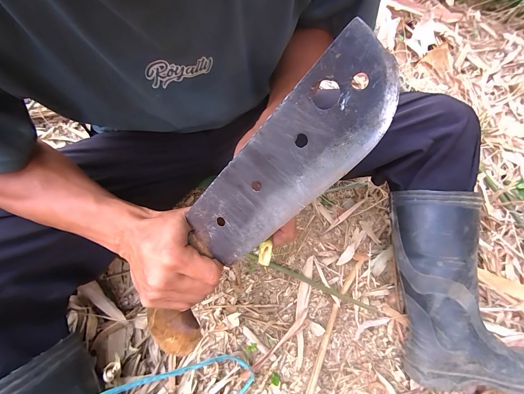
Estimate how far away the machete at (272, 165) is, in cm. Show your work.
Opposite edges: (389, 53), (149, 333)
Actual span ≈ 34.0 cm
Span in pixels = √((389 − 149)² + (333 − 53)²) = 369 px
Focal length ≈ 250 px
Depth = focal length × actual span ÷ span in pixels = 250 × 34.0 ÷ 369 = 23.0 cm
